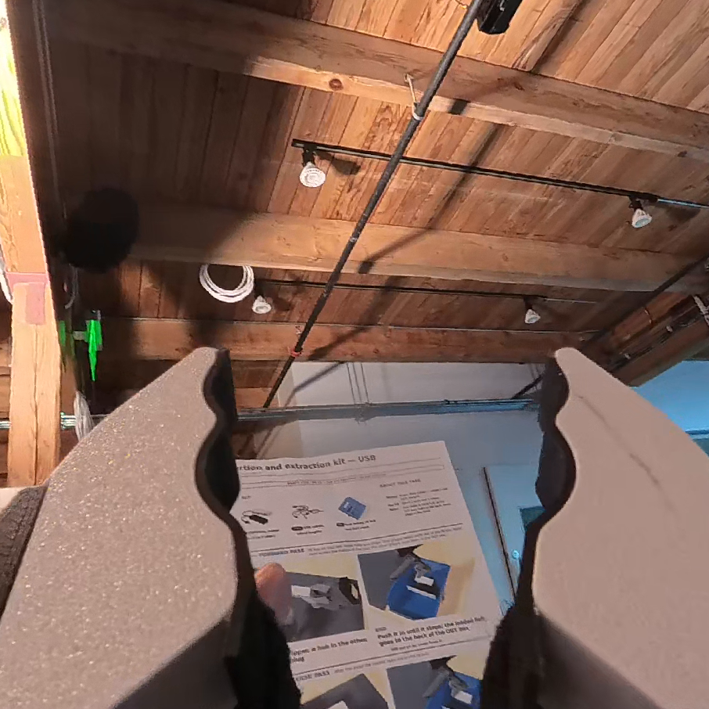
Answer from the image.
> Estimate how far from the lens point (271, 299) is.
4.570 m
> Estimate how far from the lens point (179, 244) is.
3.425 m
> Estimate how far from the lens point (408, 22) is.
2.760 m
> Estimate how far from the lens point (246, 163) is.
3.351 m
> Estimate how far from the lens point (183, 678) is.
0.065 m
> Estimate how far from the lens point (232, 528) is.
0.082 m
